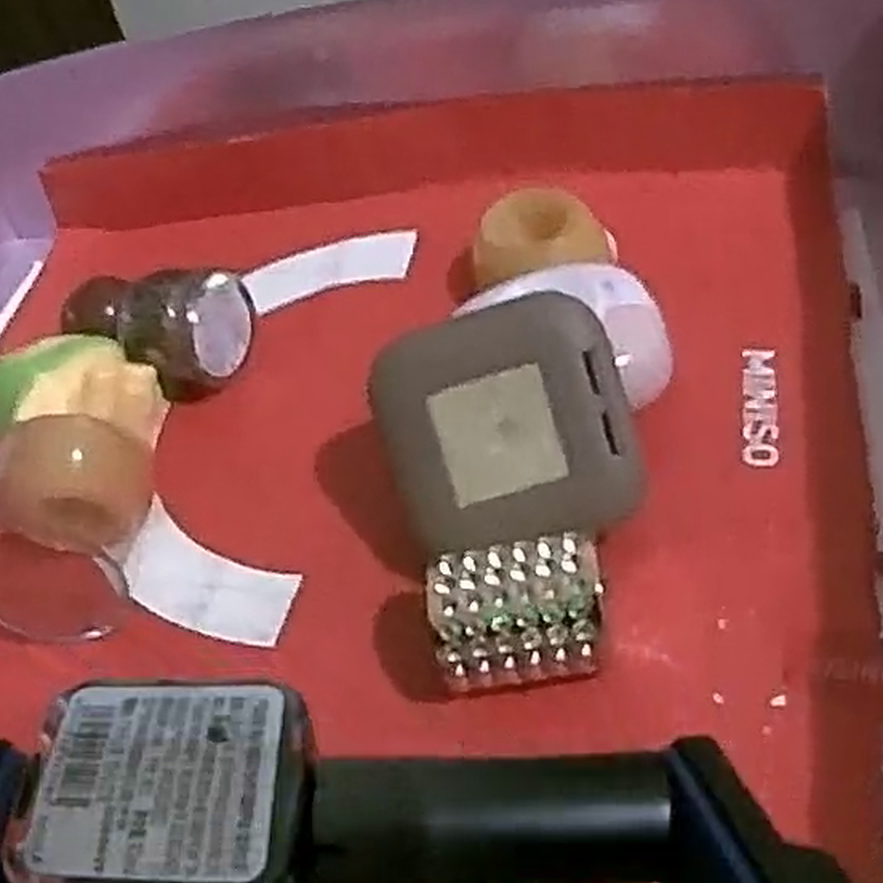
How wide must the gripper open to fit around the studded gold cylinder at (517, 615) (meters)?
0.030 m

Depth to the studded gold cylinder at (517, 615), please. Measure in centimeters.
16.3 cm

